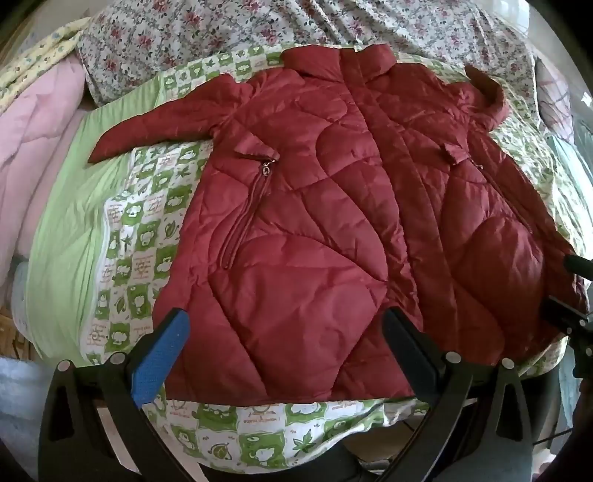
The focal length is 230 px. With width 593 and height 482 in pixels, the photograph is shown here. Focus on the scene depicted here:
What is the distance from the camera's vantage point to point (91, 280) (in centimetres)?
25.5

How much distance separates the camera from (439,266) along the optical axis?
7.60 inches

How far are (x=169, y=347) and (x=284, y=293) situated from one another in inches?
4.12

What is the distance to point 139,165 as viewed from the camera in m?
0.347

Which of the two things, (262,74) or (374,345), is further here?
(262,74)

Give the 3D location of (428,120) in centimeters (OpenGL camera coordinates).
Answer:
(23.2, 19.9, -27.8)

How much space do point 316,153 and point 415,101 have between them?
0.824ft

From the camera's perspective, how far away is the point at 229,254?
0.659 feet

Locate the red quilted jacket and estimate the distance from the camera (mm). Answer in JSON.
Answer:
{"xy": [318, 222], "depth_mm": 224}

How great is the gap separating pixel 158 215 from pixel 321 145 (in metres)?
0.244

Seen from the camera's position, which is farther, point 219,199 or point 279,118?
point 279,118

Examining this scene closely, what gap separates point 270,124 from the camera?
0.973 ft

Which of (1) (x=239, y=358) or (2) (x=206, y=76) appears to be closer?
(1) (x=239, y=358)

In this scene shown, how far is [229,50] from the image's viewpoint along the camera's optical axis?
1.390 ft

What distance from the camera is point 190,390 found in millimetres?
144

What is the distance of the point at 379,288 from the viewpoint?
0.640ft

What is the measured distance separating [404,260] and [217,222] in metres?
0.195

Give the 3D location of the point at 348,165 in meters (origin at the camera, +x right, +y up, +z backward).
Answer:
(0.076, 0.094, -0.257)
